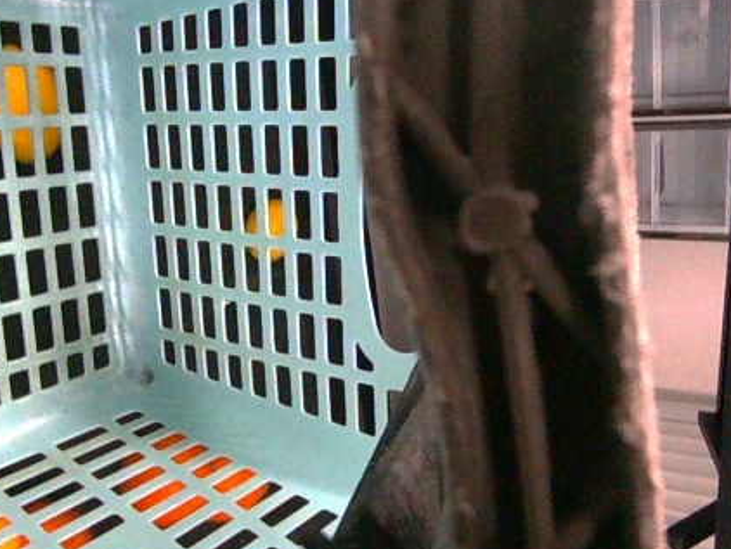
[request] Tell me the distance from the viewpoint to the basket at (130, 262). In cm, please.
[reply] 35.6
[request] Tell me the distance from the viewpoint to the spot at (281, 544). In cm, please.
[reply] 27.7
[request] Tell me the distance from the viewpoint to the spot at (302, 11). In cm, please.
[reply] 27.6
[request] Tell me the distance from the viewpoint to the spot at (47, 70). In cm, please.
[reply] 31.4
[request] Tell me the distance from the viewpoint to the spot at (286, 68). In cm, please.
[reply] 28.5
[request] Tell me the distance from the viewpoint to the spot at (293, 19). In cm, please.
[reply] 27.8
